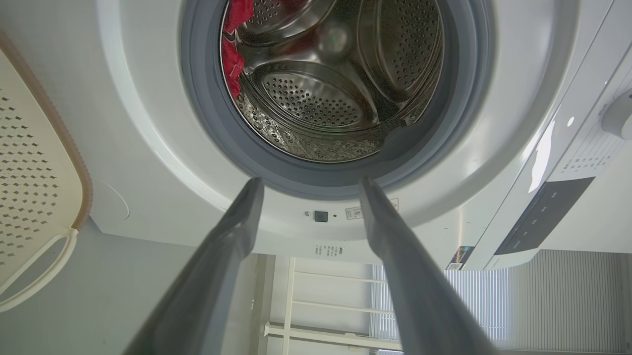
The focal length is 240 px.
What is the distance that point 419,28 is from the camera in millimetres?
543

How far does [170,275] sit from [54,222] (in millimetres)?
499

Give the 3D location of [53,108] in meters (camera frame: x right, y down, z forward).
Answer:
(-0.338, -0.088, 0.294)

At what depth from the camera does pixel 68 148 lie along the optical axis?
31.8 centimetres

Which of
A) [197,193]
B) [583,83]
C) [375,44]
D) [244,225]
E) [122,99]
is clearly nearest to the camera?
[244,225]

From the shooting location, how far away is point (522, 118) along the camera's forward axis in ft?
0.89

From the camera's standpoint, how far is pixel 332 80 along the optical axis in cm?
66.4

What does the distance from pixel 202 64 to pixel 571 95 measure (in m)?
0.41

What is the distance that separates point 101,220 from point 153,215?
138 mm

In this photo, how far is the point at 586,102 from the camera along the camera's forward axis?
0.816 feet

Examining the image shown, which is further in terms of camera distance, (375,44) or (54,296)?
(375,44)

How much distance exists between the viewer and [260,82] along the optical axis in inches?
27.07

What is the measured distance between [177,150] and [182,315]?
357mm

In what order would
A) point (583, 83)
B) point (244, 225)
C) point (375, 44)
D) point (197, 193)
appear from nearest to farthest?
point (244, 225)
point (583, 83)
point (197, 193)
point (375, 44)

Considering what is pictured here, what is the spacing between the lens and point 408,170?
33.7cm

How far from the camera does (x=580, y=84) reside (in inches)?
9.35

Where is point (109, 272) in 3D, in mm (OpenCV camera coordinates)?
(-478, 221, 551)

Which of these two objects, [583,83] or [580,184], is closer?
[583,83]

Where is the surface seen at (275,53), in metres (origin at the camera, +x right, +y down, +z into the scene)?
(-0.108, -0.328, 0.634)

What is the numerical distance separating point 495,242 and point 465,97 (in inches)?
10.06

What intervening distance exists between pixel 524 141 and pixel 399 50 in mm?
411

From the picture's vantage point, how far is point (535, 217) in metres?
0.35

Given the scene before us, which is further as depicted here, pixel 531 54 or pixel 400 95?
pixel 400 95
